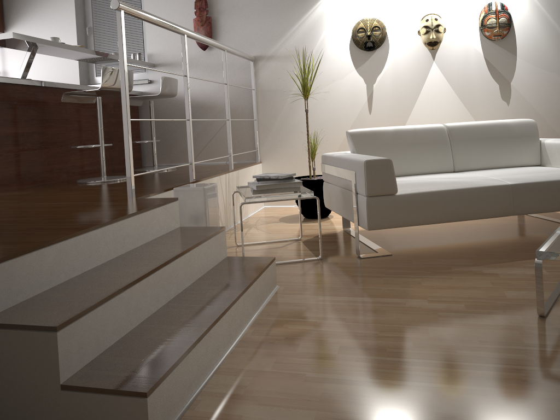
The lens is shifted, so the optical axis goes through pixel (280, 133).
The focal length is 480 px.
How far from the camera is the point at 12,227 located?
1.87 meters

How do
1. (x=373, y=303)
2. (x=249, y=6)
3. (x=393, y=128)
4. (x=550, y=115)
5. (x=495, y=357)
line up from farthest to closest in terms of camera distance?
1. (x=249, y=6)
2. (x=550, y=115)
3. (x=393, y=128)
4. (x=373, y=303)
5. (x=495, y=357)

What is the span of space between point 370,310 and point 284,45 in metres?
3.12

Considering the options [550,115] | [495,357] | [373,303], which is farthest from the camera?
[550,115]

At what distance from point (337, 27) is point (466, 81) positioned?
1.26 metres

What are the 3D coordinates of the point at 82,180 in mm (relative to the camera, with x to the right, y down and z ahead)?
(-1493, 355, 3628)

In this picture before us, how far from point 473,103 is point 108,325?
3.67m

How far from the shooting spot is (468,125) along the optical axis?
11.4 feet

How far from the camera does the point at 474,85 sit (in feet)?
13.9

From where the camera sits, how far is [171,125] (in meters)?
4.98

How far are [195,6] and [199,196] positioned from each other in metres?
2.70

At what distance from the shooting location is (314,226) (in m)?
3.72

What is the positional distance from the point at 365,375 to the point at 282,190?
1.41m

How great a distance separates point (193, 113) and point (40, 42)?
5.76 feet

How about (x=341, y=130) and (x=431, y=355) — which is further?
(x=341, y=130)

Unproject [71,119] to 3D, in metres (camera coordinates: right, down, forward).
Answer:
(-1.73, -0.12, 3.98)

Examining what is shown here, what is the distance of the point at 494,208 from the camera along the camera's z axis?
2.74 meters

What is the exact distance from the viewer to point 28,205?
8.21ft

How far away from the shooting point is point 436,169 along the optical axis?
3.33m

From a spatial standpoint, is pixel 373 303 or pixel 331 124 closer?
pixel 373 303

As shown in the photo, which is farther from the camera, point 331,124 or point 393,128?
point 331,124

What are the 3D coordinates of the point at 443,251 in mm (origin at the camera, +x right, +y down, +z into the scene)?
(953, 692, 2797)

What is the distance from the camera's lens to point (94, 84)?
5.39 meters
